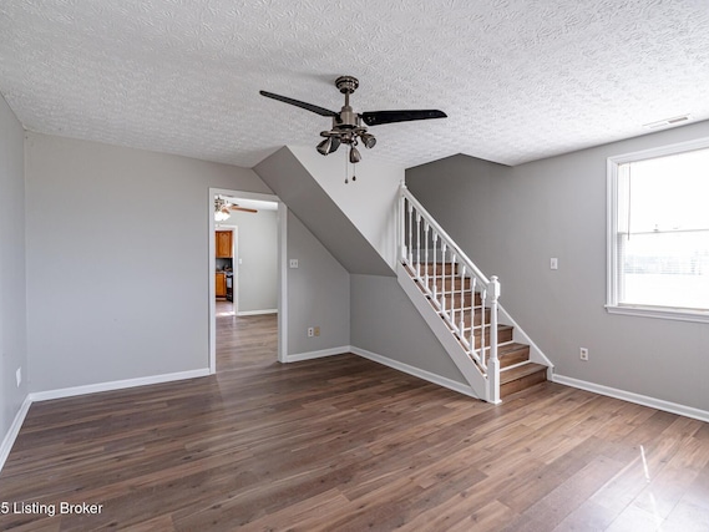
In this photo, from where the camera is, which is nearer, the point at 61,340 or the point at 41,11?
the point at 41,11

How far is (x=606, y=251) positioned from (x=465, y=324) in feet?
4.96

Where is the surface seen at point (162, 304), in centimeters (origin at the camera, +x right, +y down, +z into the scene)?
(-198, 40, 397)

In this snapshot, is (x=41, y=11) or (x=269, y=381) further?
(x=269, y=381)

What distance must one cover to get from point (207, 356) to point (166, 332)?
52 cm

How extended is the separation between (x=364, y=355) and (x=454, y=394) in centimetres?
164

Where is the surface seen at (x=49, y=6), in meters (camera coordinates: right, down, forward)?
(-1.32, -1.12, 1.67)

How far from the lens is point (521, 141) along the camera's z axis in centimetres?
341

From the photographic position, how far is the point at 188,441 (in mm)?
2679

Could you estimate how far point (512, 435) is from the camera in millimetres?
2723

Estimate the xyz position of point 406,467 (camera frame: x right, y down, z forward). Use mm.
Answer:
(321, 1233, 2313)

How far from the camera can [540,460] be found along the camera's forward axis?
2.39 meters

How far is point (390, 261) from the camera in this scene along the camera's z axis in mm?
4290

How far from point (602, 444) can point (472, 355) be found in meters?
1.20

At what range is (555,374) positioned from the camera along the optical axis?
154 inches

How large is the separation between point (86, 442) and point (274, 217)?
6722 mm

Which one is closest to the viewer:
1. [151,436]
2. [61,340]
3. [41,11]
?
[41,11]

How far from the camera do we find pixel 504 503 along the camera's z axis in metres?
1.97

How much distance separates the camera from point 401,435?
2736mm

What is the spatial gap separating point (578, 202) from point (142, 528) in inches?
163

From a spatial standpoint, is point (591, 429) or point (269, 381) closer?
point (591, 429)

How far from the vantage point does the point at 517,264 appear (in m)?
4.24

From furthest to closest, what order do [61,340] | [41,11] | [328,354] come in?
[328,354] → [61,340] → [41,11]
